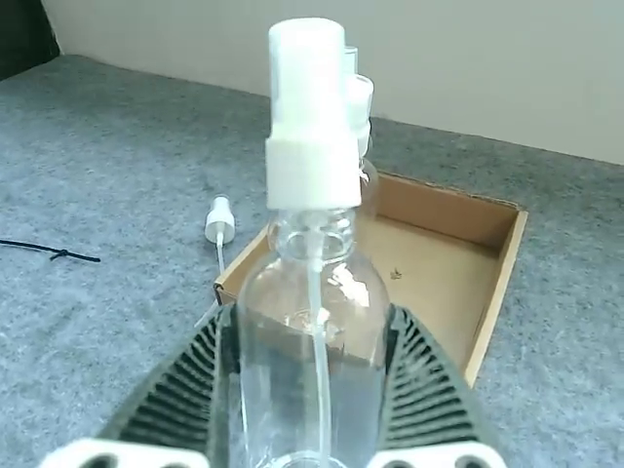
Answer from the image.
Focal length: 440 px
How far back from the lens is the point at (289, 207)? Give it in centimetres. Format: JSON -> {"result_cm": 9.4}
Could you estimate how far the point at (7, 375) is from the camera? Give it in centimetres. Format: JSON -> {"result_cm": 26.1}
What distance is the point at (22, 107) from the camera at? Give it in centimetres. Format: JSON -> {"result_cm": 54.0}
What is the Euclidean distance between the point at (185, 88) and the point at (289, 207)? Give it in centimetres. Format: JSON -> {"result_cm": 53.6}
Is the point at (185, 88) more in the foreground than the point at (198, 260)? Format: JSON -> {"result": false}
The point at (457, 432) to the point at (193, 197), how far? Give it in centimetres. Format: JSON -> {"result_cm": 34.7}
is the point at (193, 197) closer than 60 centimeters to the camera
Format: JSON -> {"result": true}
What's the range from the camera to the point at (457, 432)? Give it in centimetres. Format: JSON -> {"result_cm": 8.2}
